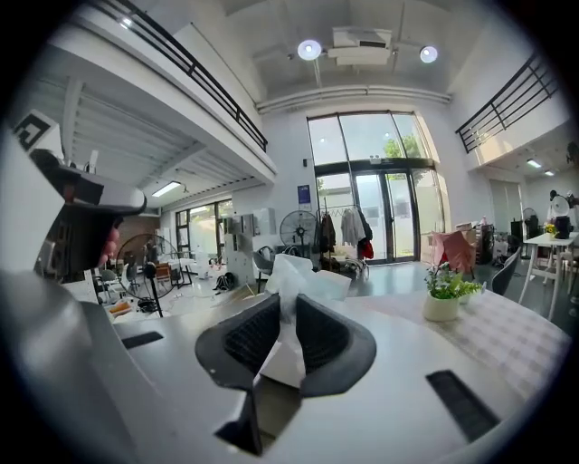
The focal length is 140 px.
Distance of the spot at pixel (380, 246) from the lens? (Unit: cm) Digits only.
318.5
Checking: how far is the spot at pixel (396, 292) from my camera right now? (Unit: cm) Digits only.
179.5
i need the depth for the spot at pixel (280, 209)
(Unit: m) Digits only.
3.559
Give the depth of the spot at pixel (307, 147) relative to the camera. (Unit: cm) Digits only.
338.3
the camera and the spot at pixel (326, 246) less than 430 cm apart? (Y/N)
Y
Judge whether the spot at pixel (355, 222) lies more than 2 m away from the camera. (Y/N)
Y
